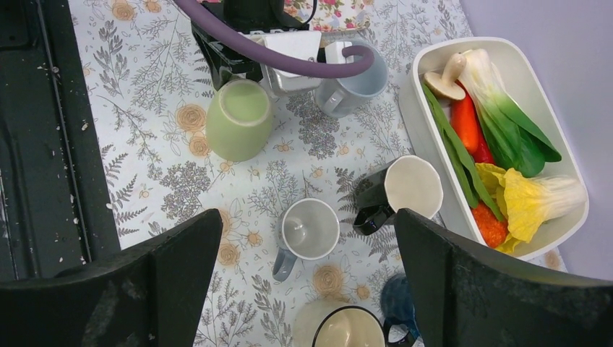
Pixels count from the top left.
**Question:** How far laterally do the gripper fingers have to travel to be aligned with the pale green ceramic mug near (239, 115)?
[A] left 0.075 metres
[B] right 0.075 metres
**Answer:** A

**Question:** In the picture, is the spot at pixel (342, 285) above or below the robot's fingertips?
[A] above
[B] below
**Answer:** B

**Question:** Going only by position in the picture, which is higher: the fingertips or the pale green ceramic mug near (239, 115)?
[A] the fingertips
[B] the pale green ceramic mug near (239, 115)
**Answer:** B

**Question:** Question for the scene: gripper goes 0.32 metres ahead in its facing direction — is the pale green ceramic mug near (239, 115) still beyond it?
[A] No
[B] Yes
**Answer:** A

